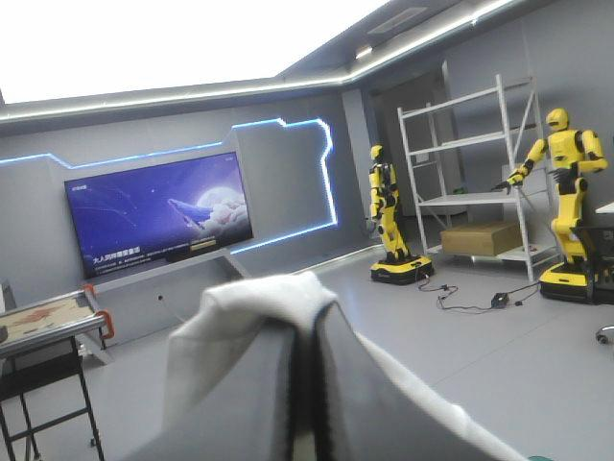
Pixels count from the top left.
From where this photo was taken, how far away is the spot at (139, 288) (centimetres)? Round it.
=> 375 centimetres
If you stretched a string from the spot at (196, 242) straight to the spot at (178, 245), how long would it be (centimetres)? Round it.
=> 13 centimetres
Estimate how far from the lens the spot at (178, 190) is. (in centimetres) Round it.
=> 362 centimetres
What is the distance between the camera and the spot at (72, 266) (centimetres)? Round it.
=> 341 centimetres
